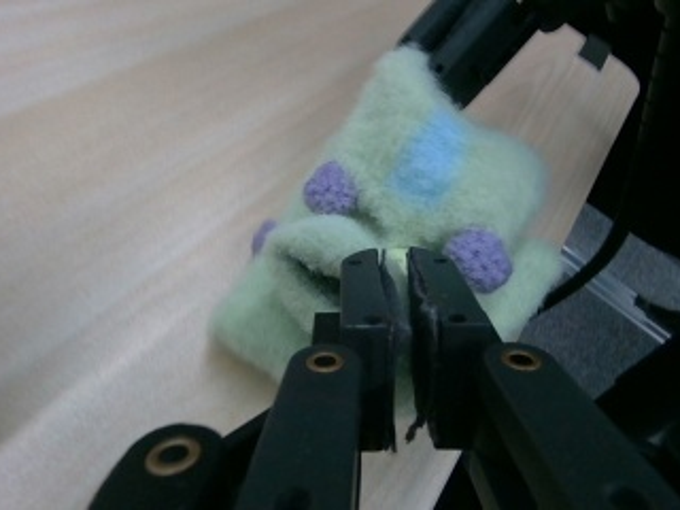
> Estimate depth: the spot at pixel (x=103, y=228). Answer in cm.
15.1
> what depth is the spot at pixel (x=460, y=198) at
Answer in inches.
4.3
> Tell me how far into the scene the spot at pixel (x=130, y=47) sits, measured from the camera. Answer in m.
0.200
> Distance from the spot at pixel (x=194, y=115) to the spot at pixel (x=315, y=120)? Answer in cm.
5.3
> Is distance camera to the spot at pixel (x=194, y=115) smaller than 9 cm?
no
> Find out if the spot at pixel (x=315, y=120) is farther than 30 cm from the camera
no
